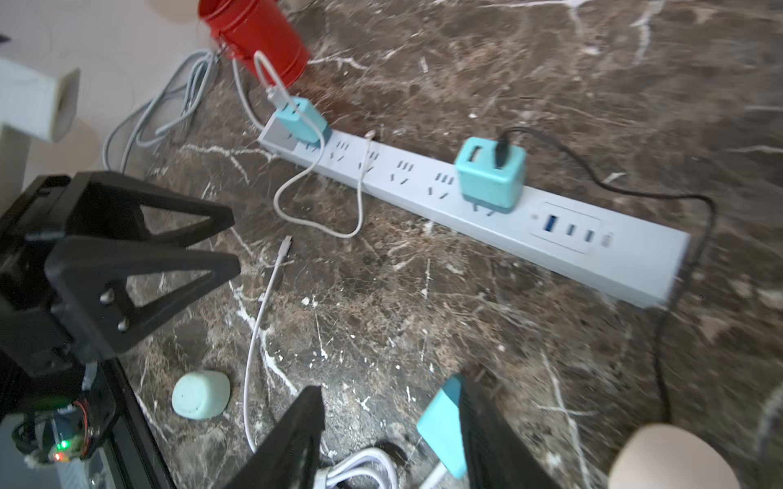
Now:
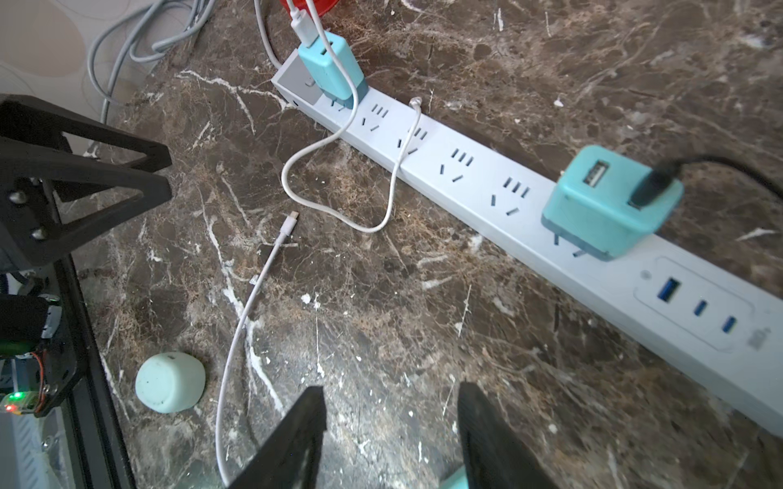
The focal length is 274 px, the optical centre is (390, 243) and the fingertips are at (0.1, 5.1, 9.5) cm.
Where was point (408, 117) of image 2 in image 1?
[363, 146]
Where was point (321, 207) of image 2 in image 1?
[308, 227]
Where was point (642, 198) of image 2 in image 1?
[499, 162]
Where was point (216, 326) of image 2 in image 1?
[234, 342]
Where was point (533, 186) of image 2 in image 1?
[455, 174]
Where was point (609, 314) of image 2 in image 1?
[520, 252]
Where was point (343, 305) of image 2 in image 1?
[335, 298]
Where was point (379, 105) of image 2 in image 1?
[342, 141]
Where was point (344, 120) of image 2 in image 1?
[316, 157]
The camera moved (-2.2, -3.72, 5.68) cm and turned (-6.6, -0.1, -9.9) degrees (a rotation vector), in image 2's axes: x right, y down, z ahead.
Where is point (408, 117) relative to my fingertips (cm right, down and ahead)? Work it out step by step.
Match in image 1: (363, 146)
Lens distortion: small
With the camera's turn undone = (363, 146) rotated by (6.6, 0.1, 9.9) degrees = (383, 106)
Shift in x = 383 - 408 = -25 px
Pixels from centre = 383 - 390 = -7 px
Depth = (focal length · move right - pixels from centre · move ahead) / shift = (274 · (-2.2) - (-7) · 5.68) / (-25) = (-602.8 - (-39.76)) / (-25) = -563.04 / (-25) = 22.5 cm
Right of the camera ≈ 1.5 cm
Down from the camera ≈ -9.6 cm
Offset = (right, down, depth) - fingertips = (1.5, -9.6, 22.5) - (0.1, 5.1, 9.5) = (1.4, -14.7, 13.0) cm
Between the fingers? no
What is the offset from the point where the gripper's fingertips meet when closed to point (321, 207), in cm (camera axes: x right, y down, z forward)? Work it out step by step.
Match in image 1: (308, 227)
Lens distortion: small
With the camera's turn undone = (308, 227) rotated by (6.6, 0.1, 9.9) degrees = (314, 181)
Shift in y = 181 - 207 = -26 px
Pixels from centre = 181 - 243 = -62 px
Depth = (focal length · move down - pixels from centre · move ahead) / shift = (274 · (-3.72) - (-62) · 5.68) / (-26) = (-1019.28 - (-352.16)) / (-26) = -667.12 / (-26) = 25.7 cm
Right of the camera ≈ -6.4 cm
Down from the camera ≈ -3.1 cm
Offset = (right, down, depth) - fingertips = (-6.4, -3.1, 25.7) - (0.1, 5.1, 9.5) = (-6.5, -8.2, 16.2) cm
Between the fingers? no
